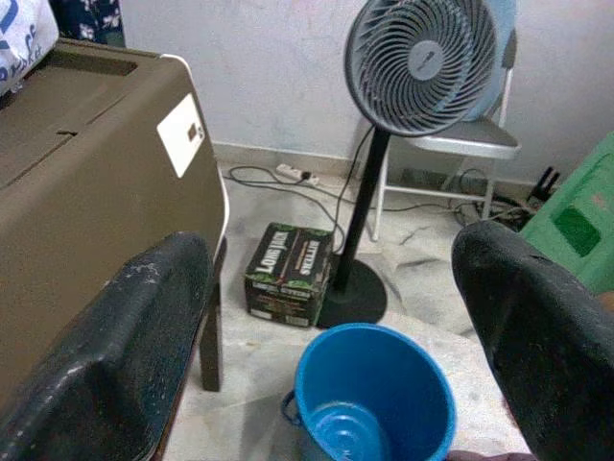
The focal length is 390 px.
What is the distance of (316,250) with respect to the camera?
1019 millimetres

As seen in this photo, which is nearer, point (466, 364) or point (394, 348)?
point (394, 348)

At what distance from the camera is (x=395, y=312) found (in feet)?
3.62

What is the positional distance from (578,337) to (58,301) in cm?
23.3

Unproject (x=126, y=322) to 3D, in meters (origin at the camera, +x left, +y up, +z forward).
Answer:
(0.029, -0.014, 0.061)

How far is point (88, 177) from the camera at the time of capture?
0.779 ft

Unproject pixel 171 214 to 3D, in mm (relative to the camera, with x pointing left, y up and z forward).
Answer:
(116, 14, 329)

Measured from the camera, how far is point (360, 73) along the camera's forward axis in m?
0.65

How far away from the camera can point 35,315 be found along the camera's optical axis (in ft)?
0.64

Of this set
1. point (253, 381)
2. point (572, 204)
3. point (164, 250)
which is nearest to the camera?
point (164, 250)

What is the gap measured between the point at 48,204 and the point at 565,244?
1.17 meters

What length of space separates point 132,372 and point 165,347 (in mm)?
12

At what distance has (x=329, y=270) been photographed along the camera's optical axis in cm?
104.9

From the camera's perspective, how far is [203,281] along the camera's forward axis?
10.1 centimetres

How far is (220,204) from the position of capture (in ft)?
1.51

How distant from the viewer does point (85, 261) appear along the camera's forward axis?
231mm

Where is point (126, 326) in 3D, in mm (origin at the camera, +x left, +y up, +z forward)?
(28, -15, 61)

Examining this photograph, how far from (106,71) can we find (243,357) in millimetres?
722

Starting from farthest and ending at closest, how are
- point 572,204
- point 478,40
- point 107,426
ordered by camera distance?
point 572,204 > point 478,40 > point 107,426

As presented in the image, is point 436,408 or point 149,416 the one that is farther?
point 436,408

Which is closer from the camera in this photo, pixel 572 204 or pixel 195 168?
pixel 195 168

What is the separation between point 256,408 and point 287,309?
235 mm

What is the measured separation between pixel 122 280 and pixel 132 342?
0.01 metres
